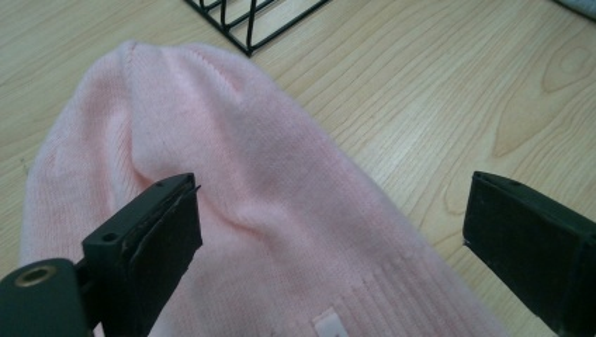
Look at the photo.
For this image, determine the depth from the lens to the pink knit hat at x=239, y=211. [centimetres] 15.4 centimetres
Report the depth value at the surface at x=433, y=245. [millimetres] 147 millimetres
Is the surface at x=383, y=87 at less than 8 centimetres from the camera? nope
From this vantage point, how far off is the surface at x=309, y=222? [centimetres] 14.9 centimetres
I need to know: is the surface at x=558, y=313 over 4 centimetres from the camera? yep
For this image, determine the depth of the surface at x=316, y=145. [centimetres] 14.6 centimetres
